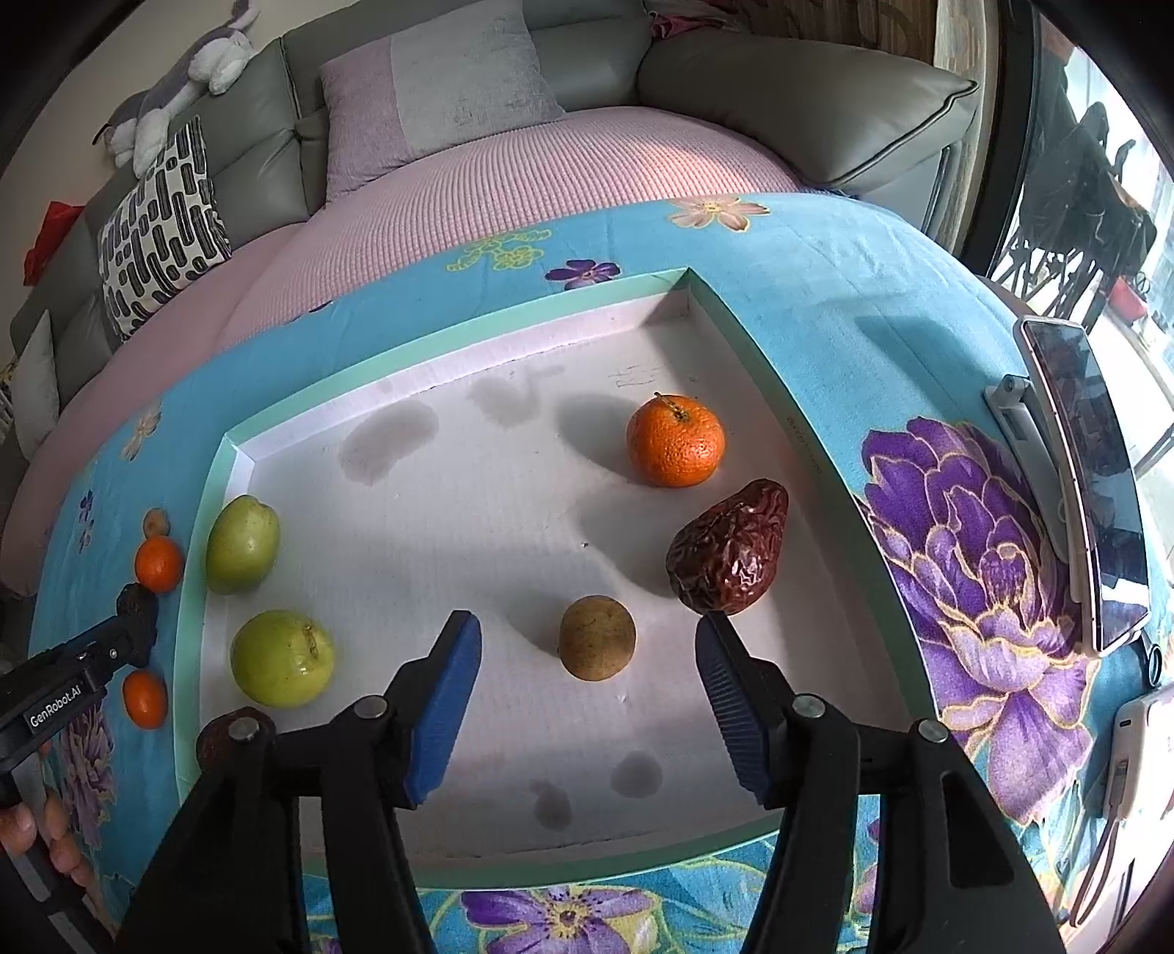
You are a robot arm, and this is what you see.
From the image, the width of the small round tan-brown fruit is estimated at 0.9 inches.
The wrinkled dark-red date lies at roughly 5.0 inches from the camera.
